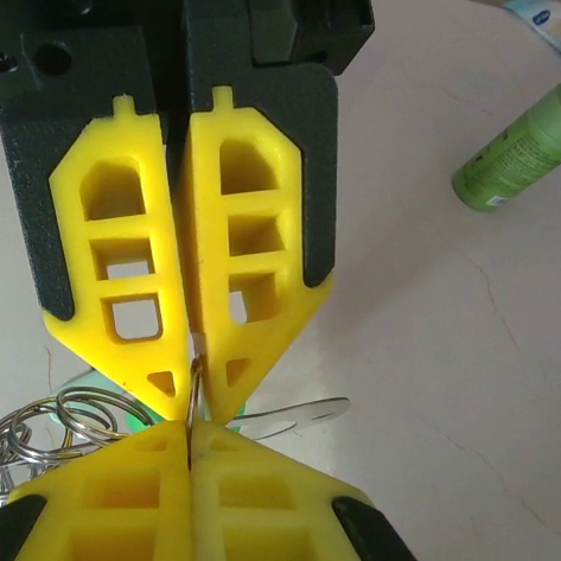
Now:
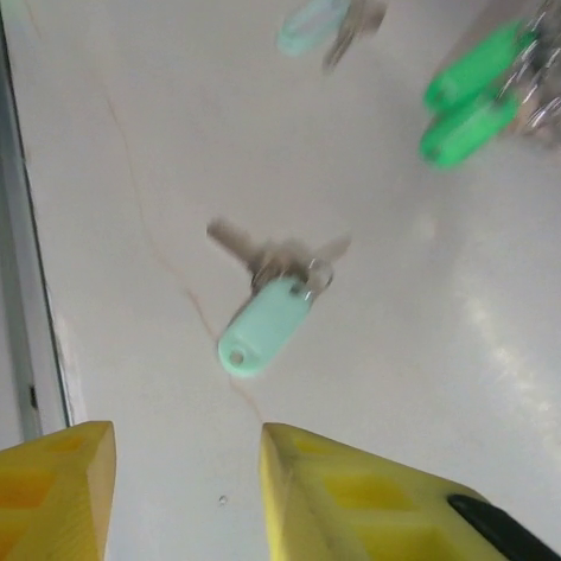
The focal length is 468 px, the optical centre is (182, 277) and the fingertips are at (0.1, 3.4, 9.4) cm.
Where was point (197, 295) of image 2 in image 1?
[52, 355]
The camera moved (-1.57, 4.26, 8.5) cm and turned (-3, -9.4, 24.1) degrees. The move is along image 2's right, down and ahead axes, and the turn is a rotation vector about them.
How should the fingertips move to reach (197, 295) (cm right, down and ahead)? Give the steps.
In image 1: (52, 355)
Lens distortion: small
With the camera's turn undone = (52, 355) rotated by (3, 9.4, -24.1) degrees = (167, 358)
Parallax in y = 358 - 295 = 63 px
Pixels from centre = 358 - 277 = 81 px
Depth = (focal length * move down - pixels from centre * move ahead) / parallax = (468 * 4.26 - 81 * 8.5) / 63 = (1993.68 - 688.5) / 63 = 1305.18 / 63 = 20.7 cm
Right of the camera = (x - centre x) * depth / focal length = (197 - 182) * 20.7 / 468 = 0.7 cm
Down from the camera = (y - centre y) * depth / focal length = (295 - 277) * 20.7 / 468 = 0.8 cm
Offset = (right, down, depth) - fingertips = (0.7, 0.8, 20.7) - (0.1, 3.4, 9.4) = (0.6, -2.6, 11.3) cm
Between the fingers? no
